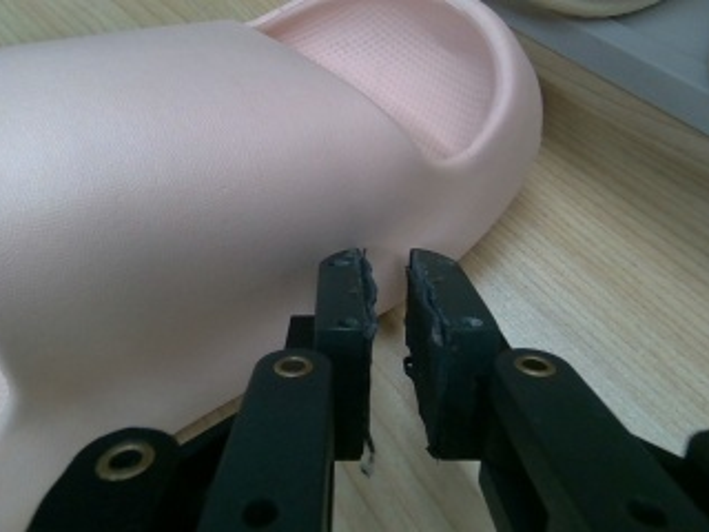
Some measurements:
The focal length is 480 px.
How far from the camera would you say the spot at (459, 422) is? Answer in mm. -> approximately 77 millimeters
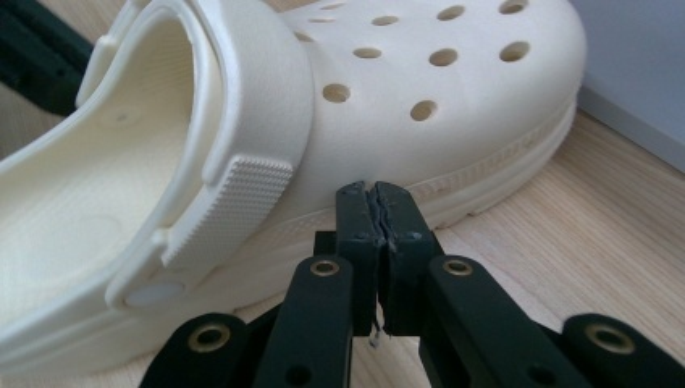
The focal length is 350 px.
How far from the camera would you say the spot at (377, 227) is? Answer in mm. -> approximately 86 millimeters
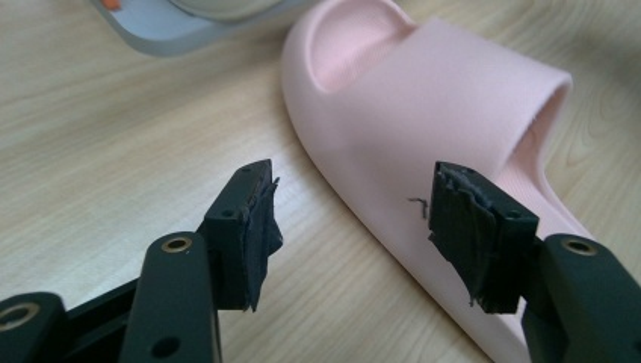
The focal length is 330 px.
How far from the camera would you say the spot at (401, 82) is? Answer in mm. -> approximately 148 millimeters
